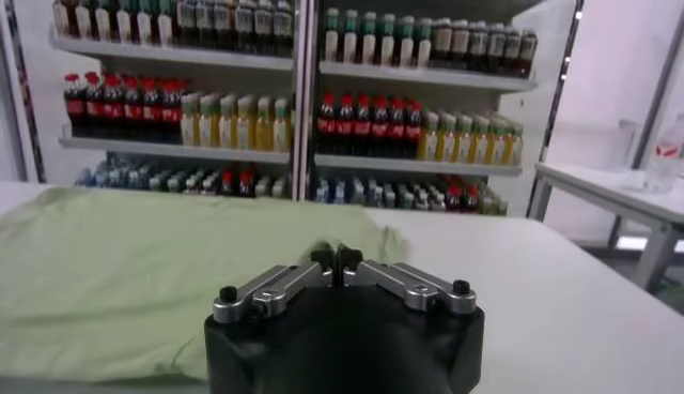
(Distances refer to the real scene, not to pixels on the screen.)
* **spatial distance the spot at pixel <563, 112> to the spot at pixel <56, 127>:** 2.6 m
* **green cloth position in the image:** <118, 273>
